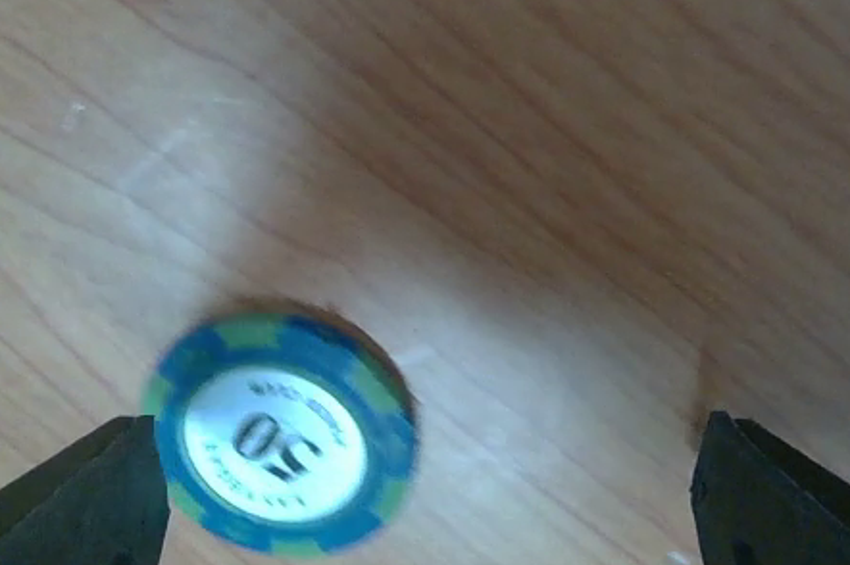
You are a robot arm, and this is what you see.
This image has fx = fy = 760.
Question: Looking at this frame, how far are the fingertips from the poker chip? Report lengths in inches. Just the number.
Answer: 0.9

